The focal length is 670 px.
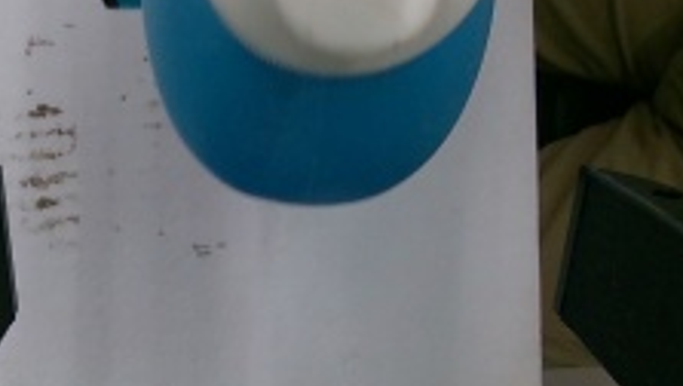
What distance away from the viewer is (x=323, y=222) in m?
0.33

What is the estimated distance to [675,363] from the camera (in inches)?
3.57

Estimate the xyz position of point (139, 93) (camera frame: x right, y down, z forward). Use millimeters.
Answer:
(-98, -49, 312)

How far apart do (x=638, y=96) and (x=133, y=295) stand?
0.41 m

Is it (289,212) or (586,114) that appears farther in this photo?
(586,114)

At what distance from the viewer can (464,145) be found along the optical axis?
0.33 m

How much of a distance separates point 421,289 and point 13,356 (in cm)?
20.3

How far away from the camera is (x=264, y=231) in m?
0.32

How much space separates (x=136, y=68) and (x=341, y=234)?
5.04 inches

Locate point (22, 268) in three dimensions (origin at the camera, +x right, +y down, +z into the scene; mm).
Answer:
(-156, 37, 307)

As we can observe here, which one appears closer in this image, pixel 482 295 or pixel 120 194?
pixel 120 194

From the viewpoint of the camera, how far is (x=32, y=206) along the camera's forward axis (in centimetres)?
30.7

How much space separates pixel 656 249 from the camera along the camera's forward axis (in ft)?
0.31

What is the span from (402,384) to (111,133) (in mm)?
187

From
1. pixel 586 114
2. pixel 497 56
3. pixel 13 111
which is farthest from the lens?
pixel 586 114

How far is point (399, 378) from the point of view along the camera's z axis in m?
0.33

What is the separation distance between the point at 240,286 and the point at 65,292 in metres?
0.09

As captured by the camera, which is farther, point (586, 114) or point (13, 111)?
point (586, 114)

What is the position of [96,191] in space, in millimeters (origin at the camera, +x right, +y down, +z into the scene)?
(-120, -1, 311)

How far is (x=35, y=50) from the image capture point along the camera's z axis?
0.30 m

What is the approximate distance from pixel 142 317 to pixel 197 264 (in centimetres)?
3.7

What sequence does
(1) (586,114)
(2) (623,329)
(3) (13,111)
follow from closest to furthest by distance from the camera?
1. (2) (623,329)
2. (3) (13,111)
3. (1) (586,114)

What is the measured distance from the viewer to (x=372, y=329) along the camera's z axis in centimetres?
33.0
